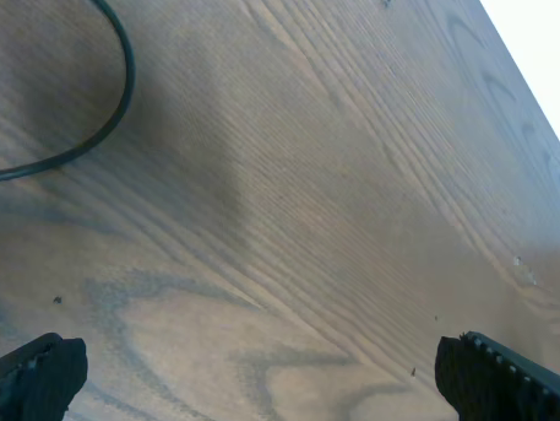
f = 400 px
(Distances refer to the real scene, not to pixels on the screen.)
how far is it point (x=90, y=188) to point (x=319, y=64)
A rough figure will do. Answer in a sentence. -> The distance of point (x=90, y=188) from point (x=319, y=64) is about 21 centimeters.
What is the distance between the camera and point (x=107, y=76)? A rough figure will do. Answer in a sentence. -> Point (x=107, y=76) has a depth from the camera of 21 centimeters.
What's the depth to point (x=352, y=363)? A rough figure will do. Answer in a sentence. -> The image puts point (x=352, y=363) at a depth of 32 centimeters.
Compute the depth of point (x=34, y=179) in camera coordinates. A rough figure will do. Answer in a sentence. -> Seen from the camera, point (x=34, y=179) lies at a depth of 19 centimeters.
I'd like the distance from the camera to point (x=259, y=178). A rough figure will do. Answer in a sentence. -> Seen from the camera, point (x=259, y=178) lies at a depth of 28 centimeters.
